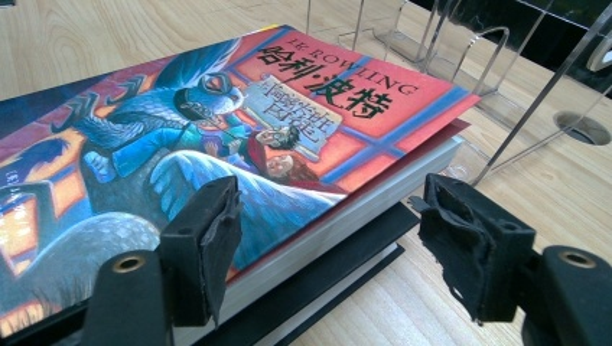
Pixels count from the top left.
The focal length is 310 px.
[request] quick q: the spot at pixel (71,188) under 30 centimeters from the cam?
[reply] yes
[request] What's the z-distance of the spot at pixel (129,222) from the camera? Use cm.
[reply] approx. 12.6 centimeters
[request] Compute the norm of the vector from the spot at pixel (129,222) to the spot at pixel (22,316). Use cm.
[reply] approx. 4.2 centimeters
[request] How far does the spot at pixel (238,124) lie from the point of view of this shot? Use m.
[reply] approx. 0.166 meters
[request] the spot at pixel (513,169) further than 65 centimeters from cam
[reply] no
